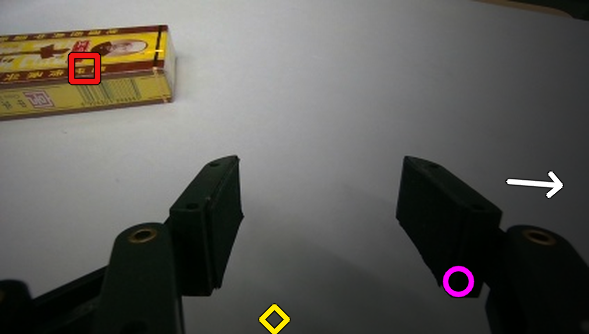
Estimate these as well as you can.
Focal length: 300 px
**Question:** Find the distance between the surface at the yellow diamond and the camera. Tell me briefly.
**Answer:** Close to 10.7 cm.

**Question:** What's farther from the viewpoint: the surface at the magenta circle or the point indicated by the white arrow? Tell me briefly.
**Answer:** The point indicated by the white arrow is further.

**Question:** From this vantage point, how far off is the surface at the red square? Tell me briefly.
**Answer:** Somewhere near 16.8 cm.

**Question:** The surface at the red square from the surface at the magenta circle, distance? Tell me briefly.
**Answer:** Somewhere around 20.2 cm.

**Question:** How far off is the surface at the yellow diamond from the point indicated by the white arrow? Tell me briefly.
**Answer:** Around 15.4 cm, point to point.

